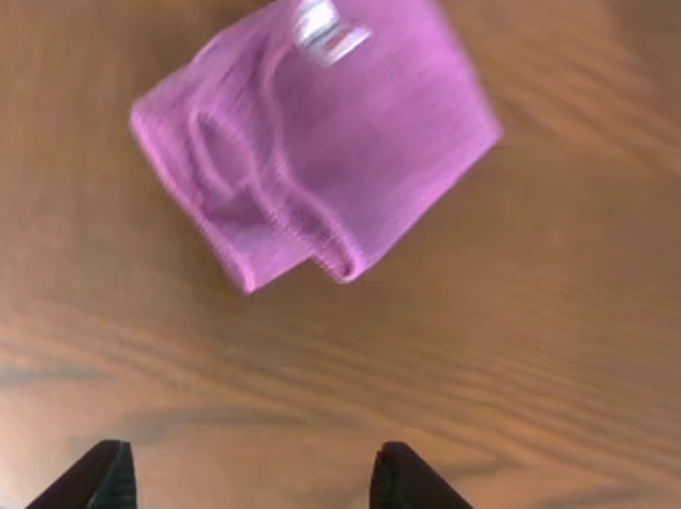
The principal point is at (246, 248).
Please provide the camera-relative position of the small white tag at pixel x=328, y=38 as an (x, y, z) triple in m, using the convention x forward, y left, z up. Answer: (0.286, -0.036, 0.093)
